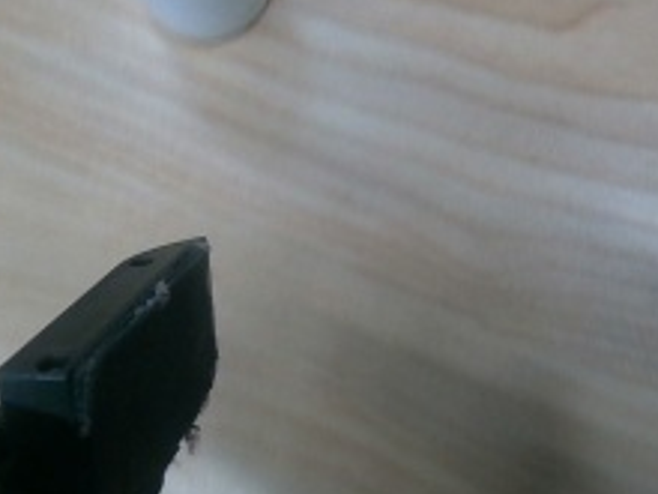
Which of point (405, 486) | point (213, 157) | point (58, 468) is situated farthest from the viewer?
point (213, 157)

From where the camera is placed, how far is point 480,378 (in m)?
0.129

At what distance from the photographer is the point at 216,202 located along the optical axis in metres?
0.144

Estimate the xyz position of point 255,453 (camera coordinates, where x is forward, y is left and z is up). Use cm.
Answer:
(12.9, 1.4, -4.1)

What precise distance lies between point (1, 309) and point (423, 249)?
0.290ft

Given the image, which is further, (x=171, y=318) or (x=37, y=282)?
(x=37, y=282)

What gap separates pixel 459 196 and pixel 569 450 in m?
0.057

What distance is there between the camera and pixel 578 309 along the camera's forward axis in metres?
0.131

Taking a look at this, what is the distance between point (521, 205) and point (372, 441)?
0.193 ft

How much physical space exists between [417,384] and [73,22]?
11.5 cm

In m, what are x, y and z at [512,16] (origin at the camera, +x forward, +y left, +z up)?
(0.150, -0.044, 0.054)

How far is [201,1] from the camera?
5.53 inches

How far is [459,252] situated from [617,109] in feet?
0.165

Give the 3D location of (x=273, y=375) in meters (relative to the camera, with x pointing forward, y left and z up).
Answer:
(0.133, 0.011, -0.026)

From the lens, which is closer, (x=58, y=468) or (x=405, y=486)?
(x=58, y=468)

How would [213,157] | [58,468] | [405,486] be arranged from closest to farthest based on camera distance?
[58,468], [405,486], [213,157]

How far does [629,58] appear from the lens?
0.144 m

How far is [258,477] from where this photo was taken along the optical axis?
128 millimetres

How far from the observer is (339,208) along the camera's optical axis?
5.55 inches

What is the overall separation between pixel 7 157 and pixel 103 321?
93mm

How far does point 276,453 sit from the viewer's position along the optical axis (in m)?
0.129

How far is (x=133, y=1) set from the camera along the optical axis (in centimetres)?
15.9
